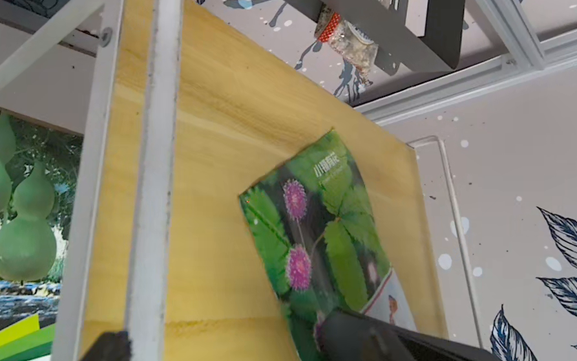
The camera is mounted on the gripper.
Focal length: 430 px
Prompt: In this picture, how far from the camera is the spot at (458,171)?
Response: 81.4 centimeters

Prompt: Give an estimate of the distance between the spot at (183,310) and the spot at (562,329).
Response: 72.1 centimeters

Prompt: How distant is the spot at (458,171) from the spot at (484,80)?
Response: 15.5 centimeters

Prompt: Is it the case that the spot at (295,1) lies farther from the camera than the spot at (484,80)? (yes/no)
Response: no

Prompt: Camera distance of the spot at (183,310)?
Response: 15.4 centimeters

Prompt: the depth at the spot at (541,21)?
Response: 68.8 centimeters

